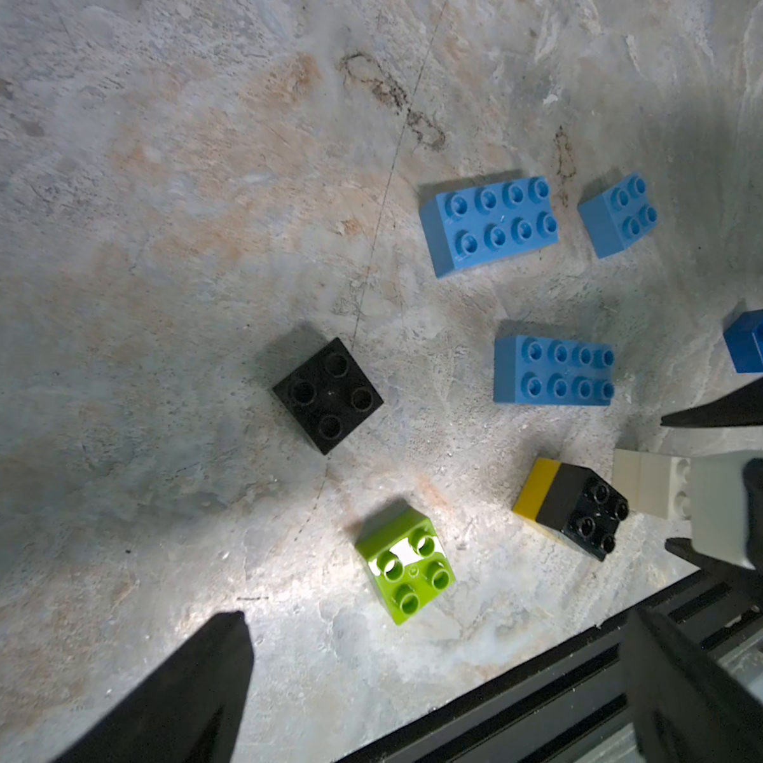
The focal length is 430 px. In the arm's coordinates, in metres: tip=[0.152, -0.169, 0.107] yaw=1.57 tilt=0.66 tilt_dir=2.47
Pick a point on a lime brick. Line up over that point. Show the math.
Lime brick: at (407, 571)
Spot straight below the gripper: (334, 518)
Error right in the picture: about 0.027 m
Error up in the picture: about -0.019 m
Picture right, in the arm's axes = (cos(yaw), sin(yaw)) = (cos(1.57), sin(1.57)) = (0.001, 1.000)
Picture up, in the arm's axes = (-sin(yaw), cos(yaw)) = (-1.000, 0.001)
Move = error right * picture right + error up * picture up = 0.027 * (0.001, 1.000) + (-0.019) * (-1.000, 0.001) = (0.019, 0.027) m
Goal = tip + move = (0.152, -0.169) + (0.019, 0.027) = (0.171, -0.142) m
Length of the move = sqrt(0.019^2 + 0.027^2) = 0.033 m
Already lined up (within 0.02 m)? 0.033 >= 0.02, so no
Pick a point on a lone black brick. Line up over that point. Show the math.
Lone black brick: at (326, 393)
Spot straight below the gripper: (334, 518)
Error right in the picture: about -0.007 m
Error up in the picture: about 0.051 m
Picture right, in the arm's axes = (cos(yaw), sin(yaw)) = (cos(1.57), sin(1.57)) = (0.001, 1.000)
Picture up, in the arm's axes = (-sin(yaw), cos(yaw)) = (-1.000, 0.001)
Move = error right * picture right + error up * picture up = -0.007 * (0.001, 1.000) + 0.051 * (-1.000, 0.001) = (-0.051, -0.007) m
Goal = tip + move = (0.152, -0.169) + (-0.051, -0.007) = (0.101, -0.176) m
Length of the move = sqrt((-0.051)^2 + (-0.007)^2) = 0.051 m
Already lined up (within 0.02 m)? 0.051 >= 0.02, so no
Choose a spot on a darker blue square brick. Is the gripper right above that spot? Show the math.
Darker blue square brick: at (755, 340)
Spot straight below the gripper: (334, 518)
Error right in the picture: about 0.283 m
Error up in the picture: about 0.086 m
Picture right, in the arm's axes = (cos(yaw), sin(yaw)) = (cos(1.57), sin(1.57)) = (0.001, 1.000)
Picture up, in the arm's axes = (-sin(yaw), cos(yaw)) = (-1.000, 0.001)
Move = error right * picture right + error up * picture up = 0.283 * (0.001, 1.000) + 0.086 * (-1.000, 0.001) = (-0.086, 0.283) m
Goal = tip + move = (0.152, -0.169) + (-0.086, 0.283) = (0.066, 0.114) m
Length of the move = sqrt((-0.086)^2 + 0.283^2) = 0.296 m
Lined up (within 0.02 m)? 0.296 >= 0.02, so no
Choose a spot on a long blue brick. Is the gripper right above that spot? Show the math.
Long blue brick: at (489, 225)
Spot straight below the gripper: (334, 518)
Error right in the picture: about 0.068 m
Error up in the picture: about 0.125 m
Picture right, in the arm's axes = (cos(yaw), sin(yaw)) = (cos(1.57), sin(1.57)) = (0.001, 1.000)
Picture up, in the arm's axes = (-sin(yaw), cos(yaw)) = (-1.000, 0.001)
Move = error right * picture right + error up * picture up = 0.068 * (0.001, 1.000) + 0.125 * (-1.000, 0.001) = (-0.125, 0.068) m
Goal = tip + move = (0.152, -0.169) + (-0.125, 0.068) = (0.027, -0.101) m
Length of the move = sqrt((-0.125)^2 + 0.068^2) = 0.142 m
Lined up (within 0.02 m)? 0.142 >= 0.02, so no
